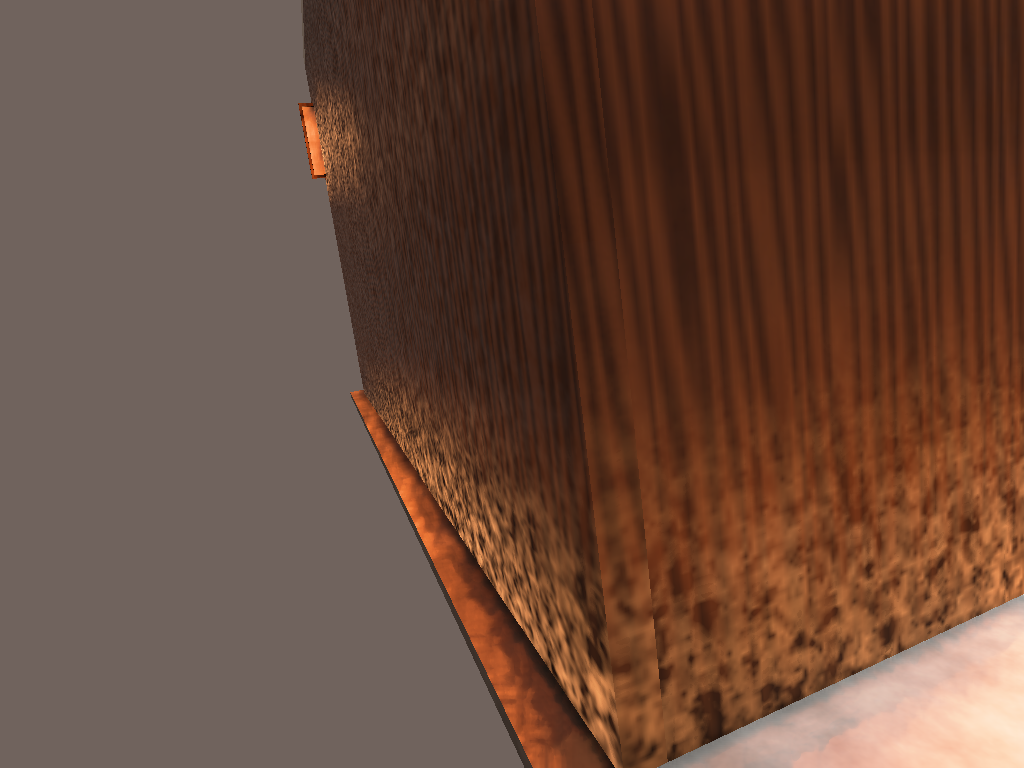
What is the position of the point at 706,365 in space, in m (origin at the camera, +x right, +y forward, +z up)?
(0.294, 0.824, 0.028)

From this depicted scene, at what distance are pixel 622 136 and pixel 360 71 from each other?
170.0 cm

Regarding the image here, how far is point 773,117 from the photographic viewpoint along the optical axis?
0.815m

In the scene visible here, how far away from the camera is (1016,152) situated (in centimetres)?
100.7

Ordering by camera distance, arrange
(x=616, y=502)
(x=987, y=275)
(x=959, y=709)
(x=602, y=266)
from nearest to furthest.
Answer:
(x=602, y=266)
(x=616, y=502)
(x=959, y=709)
(x=987, y=275)

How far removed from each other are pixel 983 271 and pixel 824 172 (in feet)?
1.410

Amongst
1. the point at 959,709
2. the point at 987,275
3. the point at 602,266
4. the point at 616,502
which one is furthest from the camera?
the point at 987,275

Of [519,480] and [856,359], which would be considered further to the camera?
[519,480]

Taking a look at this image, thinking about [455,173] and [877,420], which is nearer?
[877,420]

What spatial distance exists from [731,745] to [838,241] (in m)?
0.844

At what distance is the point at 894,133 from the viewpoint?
90.0cm

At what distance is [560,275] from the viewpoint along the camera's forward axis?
2.452ft

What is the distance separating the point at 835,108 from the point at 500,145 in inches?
20.72

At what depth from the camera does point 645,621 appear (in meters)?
0.838

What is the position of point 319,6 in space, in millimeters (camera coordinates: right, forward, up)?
(-1034, 2931, 2027)

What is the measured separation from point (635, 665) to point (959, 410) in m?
0.784

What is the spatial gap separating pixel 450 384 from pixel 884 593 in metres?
1.087

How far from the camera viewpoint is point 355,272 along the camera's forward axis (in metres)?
3.827

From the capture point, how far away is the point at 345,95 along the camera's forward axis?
2.578 meters

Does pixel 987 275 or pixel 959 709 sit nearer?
pixel 959 709

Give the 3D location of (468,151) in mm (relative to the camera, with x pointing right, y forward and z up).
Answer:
(-81, 1022, 435)

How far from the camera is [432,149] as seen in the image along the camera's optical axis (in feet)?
4.146

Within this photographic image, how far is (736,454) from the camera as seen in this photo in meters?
0.862
